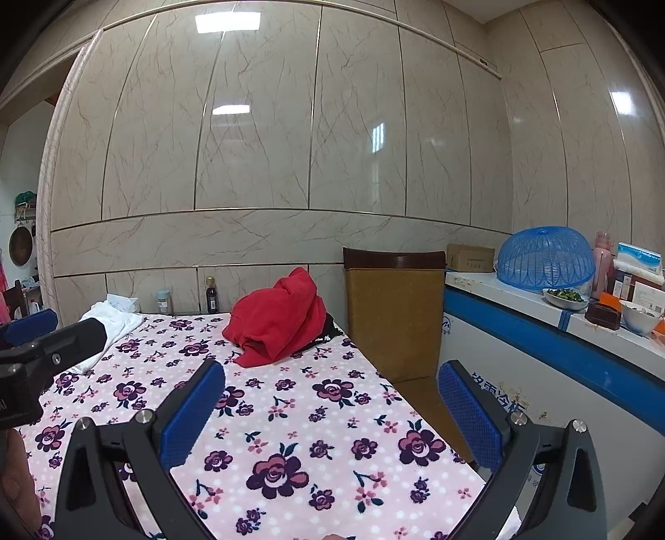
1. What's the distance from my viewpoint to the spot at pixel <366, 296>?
About 36.2 inches
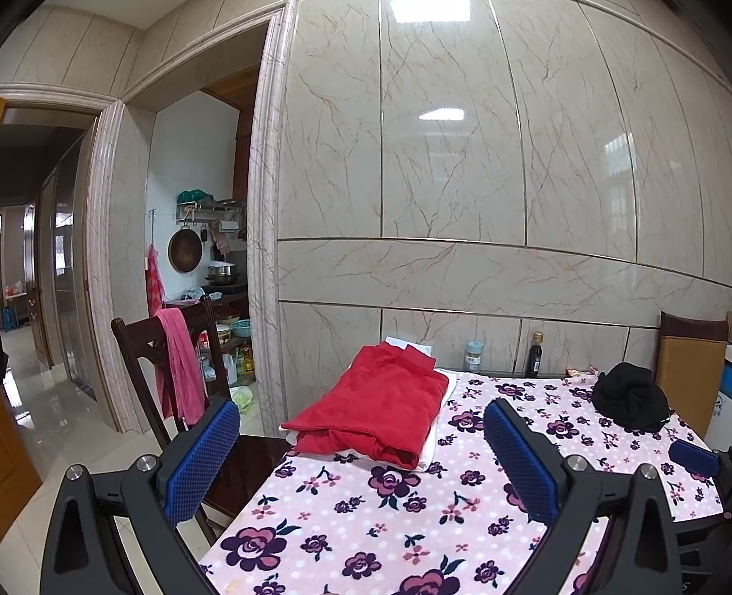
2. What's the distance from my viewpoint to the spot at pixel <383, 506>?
About 12.6 inches
